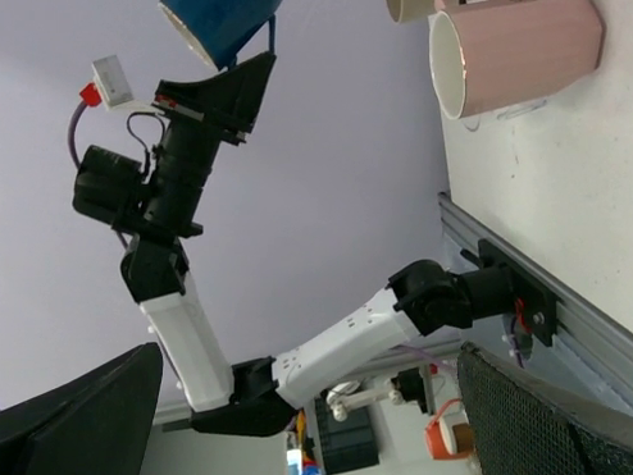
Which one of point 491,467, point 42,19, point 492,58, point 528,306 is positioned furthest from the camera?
point 42,19

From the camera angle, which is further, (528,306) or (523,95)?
(528,306)

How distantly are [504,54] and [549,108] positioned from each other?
147 mm

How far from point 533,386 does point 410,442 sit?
3516 mm

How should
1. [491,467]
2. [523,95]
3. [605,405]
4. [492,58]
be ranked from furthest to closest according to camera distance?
[605,405], [523,95], [492,58], [491,467]

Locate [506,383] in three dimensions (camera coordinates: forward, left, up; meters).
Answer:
(0.109, -0.042, -0.032)

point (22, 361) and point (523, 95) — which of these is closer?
point (523, 95)

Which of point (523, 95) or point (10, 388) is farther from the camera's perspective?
point (10, 388)

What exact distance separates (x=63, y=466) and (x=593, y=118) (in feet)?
1.467

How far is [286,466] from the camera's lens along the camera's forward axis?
133.76 inches

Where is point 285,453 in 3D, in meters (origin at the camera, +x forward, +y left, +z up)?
(3.491, 0.223, -1.537)

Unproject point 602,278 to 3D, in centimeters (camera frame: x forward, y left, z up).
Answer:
(44.8, -25.6, -3.7)

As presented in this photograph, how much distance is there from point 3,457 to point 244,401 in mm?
579

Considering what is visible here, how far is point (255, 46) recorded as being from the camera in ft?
2.625

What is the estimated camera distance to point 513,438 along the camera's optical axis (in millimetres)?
105

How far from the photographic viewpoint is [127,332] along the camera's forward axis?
3.092ft

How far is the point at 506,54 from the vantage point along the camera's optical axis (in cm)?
36.4

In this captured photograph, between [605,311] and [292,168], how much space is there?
54.6 cm

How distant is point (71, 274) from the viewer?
89.4 cm

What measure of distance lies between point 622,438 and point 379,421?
3702mm

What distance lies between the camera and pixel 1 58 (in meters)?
0.771

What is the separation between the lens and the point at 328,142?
33.86 inches

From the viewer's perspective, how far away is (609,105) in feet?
1.281
